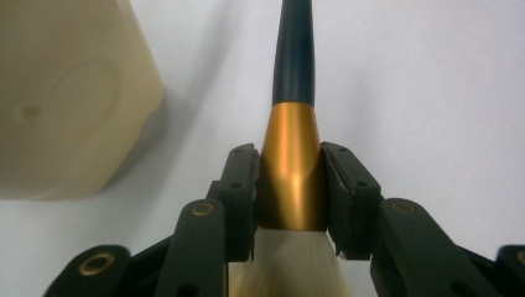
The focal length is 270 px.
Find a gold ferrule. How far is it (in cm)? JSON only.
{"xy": [290, 186], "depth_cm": 8.4}
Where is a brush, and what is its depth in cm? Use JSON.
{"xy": [294, 269], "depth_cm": 7.3}
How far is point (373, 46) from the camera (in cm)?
18.9
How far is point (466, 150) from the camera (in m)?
0.182
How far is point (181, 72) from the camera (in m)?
0.162
